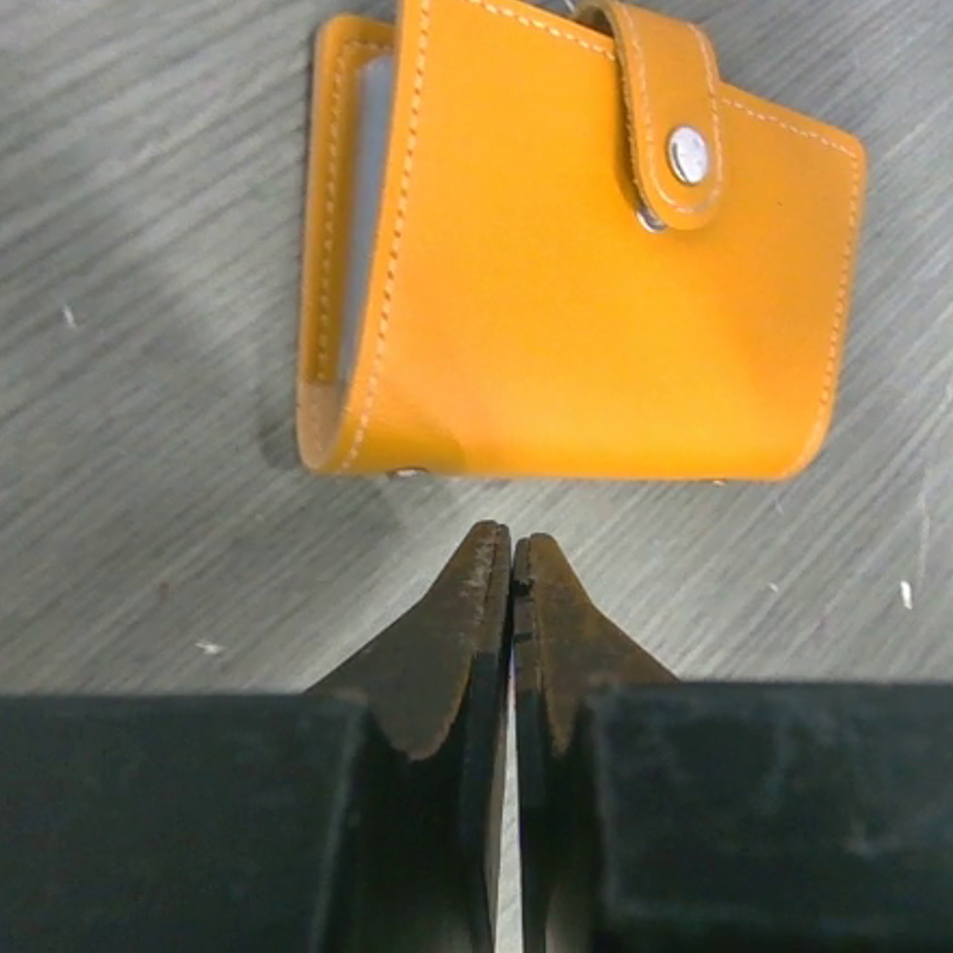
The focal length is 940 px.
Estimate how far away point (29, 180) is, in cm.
12.9
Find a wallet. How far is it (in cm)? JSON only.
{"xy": [583, 215], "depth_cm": 15.5}
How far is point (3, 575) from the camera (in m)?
0.13
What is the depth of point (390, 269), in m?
0.14
